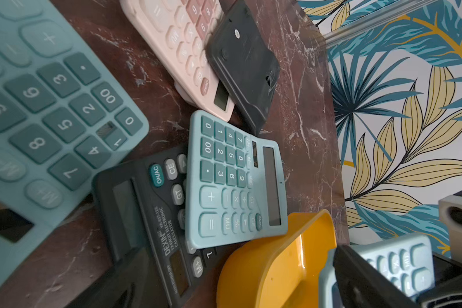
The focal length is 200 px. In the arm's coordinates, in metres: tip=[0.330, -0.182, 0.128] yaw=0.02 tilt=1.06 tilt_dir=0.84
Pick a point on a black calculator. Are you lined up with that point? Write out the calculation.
Black calculator: at (138, 190)
Where the gripper would land, going straight down: (152, 231)
Offset right in the image: about -0.014 m
Offset up in the image: about 0.028 m
Image right, in the arm's axes = (cos(yaw), sin(yaw)) = (cos(0.02), sin(0.02)) = (1.000, 0.020)
Image up, in the arm's axes = (-sin(yaw), cos(yaw)) = (-0.020, 1.000)
Move = offset right * image right + offset up * image up = -0.014 * (1.000, 0.020) + 0.028 * (-0.020, 1.000) = (-0.015, 0.028) m
Target = tip + move = (0.330, -0.182) + (-0.015, 0.028) = (0.315, -0.154) m
Distance to move = sqrt((-0.015)^2 + 0.028^2) = 0.032 m
Lined up (within 0.02 m)? 0.032 >= 0.02, so no
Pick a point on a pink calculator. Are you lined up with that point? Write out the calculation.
Pink calculator: at (169, 1)
Where the gripper would land, going straight down: (152, 231)
Offset right in the image: about -0.020 m (measured parallel to the ground, though from here the point appears right of the landing spot)
Offset up in the image: about 0.157 m
Image right, in the arm's axes = (cos(yaw), sin(yaw)) = (cos(0.02), sin(0.02)) = (1.000, 0.020)
Image up, in the arm's axes = (-sin(yaw), cos(yaw)) = (-0.020, 1.000)
Move = offset right * image right + offset up * image up = -0.020 * (1.000, 0.020) + 0.157 * (-0.020, 1.000) = (-0.023, 0.157) m
Target = tip + move = (0.330, -0.182) + (-0.023, 0.157) = (0.307, -0.025) m
Distance to move = sqrt((-0.023)^2 + 0.157^2) = 0.159 m
Lined up (within 0.02 m)? 0.159 >= 0.02, so no
